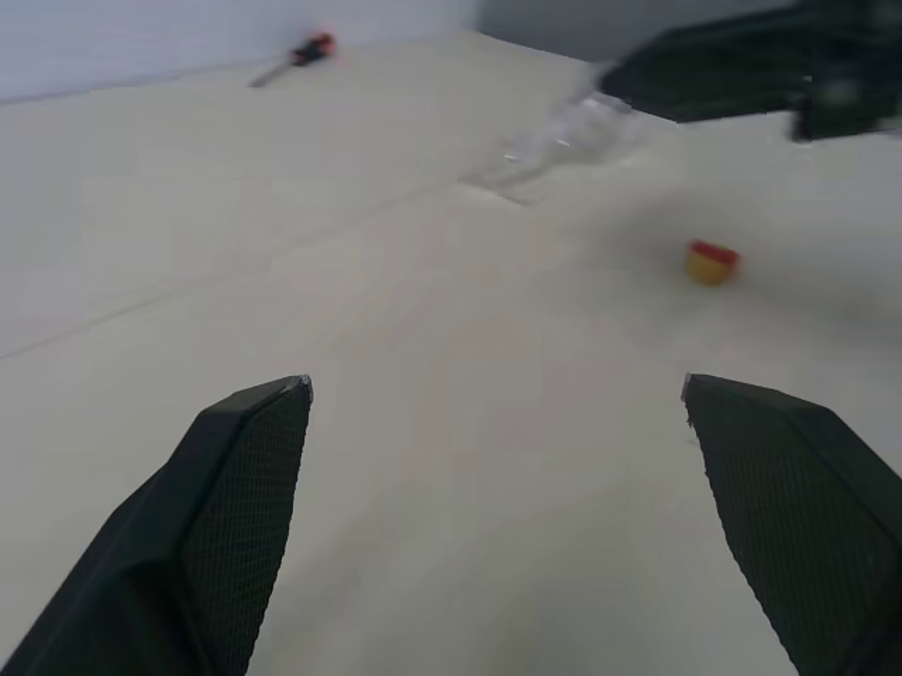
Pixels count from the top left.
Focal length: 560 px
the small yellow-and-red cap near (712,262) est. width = 2.7 cm.
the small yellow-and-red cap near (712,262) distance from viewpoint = 31.1 cm.
